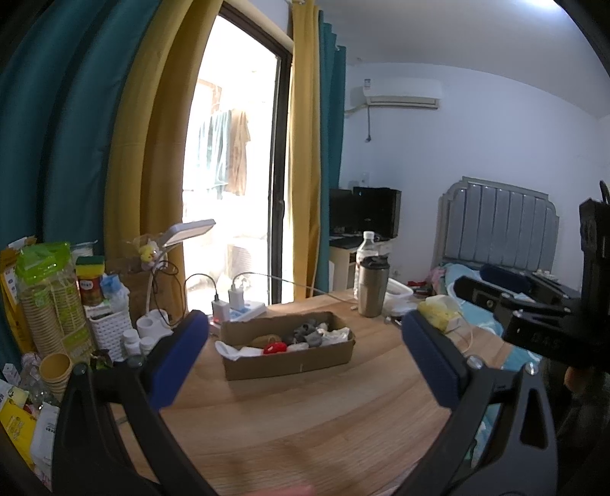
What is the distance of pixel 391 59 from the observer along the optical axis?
5.956ft

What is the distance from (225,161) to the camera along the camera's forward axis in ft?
5.334

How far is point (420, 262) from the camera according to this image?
2206mm

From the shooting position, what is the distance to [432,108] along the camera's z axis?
1.831m

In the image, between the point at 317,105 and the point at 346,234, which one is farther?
the point at 346,234

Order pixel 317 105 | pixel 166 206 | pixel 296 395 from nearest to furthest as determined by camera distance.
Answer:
1. pixel 296 395
2. pixel 166 206
3. pixel 317 105

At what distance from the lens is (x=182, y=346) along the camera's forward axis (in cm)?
8.6

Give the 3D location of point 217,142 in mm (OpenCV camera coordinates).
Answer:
(-670, -819, 1629)

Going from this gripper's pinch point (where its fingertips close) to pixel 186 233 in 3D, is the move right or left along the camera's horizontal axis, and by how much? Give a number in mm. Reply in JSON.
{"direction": "left", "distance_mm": 191}

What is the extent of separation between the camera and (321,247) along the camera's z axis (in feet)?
4.646

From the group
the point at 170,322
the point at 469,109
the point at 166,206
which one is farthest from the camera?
the point at 469,109

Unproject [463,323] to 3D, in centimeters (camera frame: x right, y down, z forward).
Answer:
(47.6, 22.7, 54.5)

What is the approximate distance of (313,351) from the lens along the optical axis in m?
0.401

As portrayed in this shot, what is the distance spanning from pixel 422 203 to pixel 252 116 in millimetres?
1787

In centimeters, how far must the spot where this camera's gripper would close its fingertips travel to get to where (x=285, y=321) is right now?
40.7

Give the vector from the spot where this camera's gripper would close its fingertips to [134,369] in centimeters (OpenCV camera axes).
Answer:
(-6.3, 1.1, -6.9)

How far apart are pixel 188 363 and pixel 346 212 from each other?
2039 mm

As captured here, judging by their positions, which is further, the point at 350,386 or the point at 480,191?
the point at 480,191

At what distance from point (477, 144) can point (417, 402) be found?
2438 millimetres

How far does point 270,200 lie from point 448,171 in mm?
1767

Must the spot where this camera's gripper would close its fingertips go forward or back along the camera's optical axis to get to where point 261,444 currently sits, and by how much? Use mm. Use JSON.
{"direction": "forward", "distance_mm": 114}

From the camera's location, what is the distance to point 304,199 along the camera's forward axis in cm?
122.5

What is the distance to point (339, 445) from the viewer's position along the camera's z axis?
0.247m

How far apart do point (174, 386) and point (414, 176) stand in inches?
96.31

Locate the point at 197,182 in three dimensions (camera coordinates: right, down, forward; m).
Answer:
(-0.876, -0.527, 1.753)

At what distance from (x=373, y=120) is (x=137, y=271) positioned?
248.2cm
